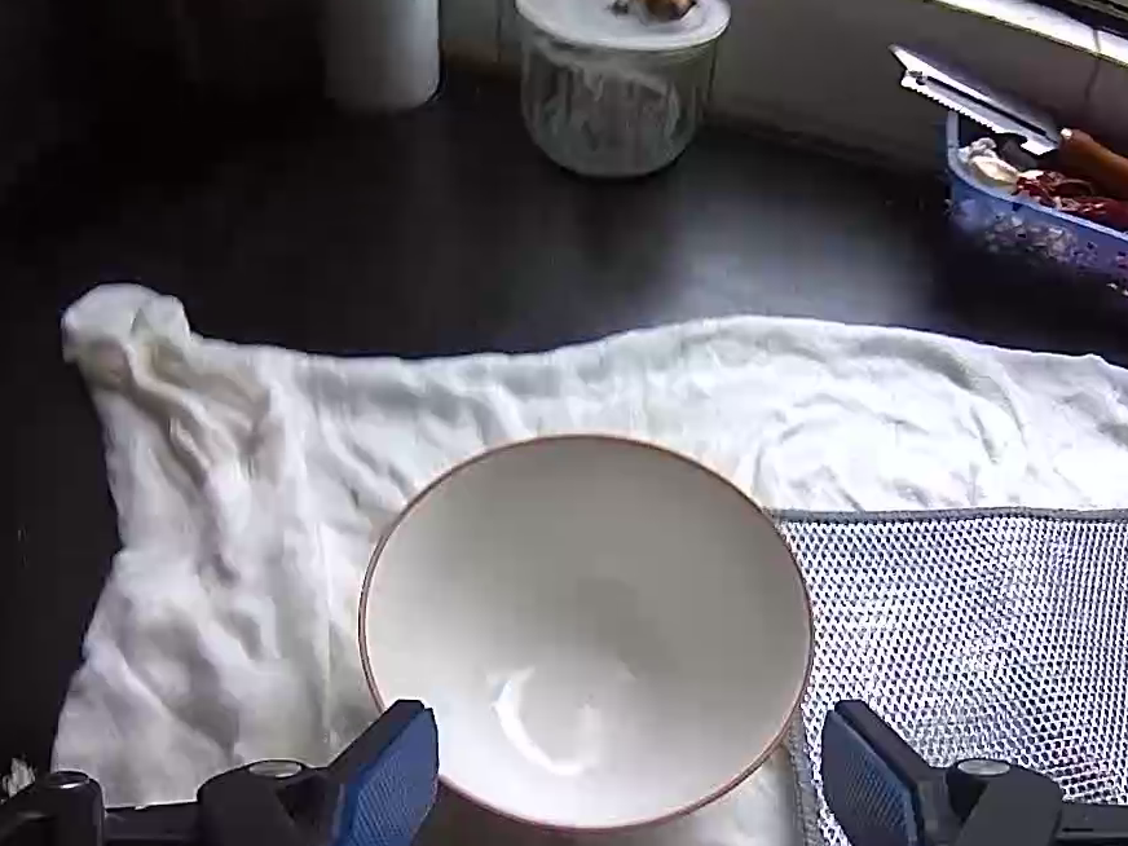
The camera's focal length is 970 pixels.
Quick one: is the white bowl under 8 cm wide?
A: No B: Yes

A

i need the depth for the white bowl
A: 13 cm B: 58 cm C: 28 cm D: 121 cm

C

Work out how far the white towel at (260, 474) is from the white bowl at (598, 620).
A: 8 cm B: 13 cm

B

